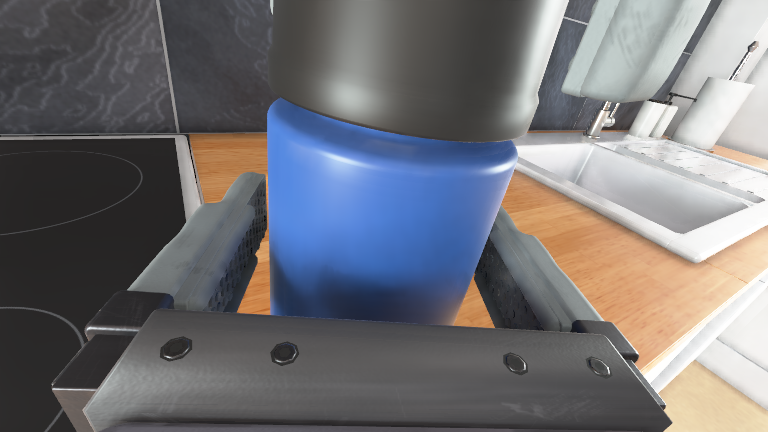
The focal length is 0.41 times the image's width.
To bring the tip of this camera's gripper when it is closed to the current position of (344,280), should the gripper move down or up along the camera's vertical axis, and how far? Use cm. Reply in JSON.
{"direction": "down", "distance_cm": 1.9}

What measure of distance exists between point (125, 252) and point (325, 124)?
0.31 m

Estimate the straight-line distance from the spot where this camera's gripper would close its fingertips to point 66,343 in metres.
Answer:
0.23

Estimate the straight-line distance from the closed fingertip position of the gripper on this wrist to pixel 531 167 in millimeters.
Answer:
605

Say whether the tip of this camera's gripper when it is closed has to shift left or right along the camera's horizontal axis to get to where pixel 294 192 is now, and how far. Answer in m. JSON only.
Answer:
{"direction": "left", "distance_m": 0.017}

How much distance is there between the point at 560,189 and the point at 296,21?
0.64m

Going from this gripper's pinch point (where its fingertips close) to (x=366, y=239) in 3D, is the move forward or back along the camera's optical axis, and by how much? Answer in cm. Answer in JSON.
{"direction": "back", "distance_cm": 7.4}

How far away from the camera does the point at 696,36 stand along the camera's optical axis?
1246 millimetres

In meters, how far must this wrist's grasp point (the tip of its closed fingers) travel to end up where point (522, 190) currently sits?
0.51

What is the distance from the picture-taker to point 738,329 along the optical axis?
1.43 metres

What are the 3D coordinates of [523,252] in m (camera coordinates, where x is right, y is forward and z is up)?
(0.050, 0.117, -0.013)

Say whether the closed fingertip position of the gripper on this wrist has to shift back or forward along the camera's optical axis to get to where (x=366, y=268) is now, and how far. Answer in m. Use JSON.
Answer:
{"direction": "back", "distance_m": 0.069}

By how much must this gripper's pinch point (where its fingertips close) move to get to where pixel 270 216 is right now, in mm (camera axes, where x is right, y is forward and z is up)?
(-29, -53, -2)

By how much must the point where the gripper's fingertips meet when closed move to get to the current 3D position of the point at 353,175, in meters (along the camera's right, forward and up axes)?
(-0.001, -0.081, 0.007)

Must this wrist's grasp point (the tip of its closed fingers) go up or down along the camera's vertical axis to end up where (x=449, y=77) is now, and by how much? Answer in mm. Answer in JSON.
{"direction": "up", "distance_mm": 25}

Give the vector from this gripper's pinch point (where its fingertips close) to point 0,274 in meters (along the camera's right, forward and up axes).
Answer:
(-0.290, 0.100, -0.047)

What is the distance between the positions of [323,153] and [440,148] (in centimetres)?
2.7

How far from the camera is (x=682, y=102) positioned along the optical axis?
1.34 meters

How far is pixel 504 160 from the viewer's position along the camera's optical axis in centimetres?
8.3

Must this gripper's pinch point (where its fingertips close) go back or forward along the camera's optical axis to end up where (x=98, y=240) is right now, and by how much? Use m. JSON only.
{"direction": "forward", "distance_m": 0.149}
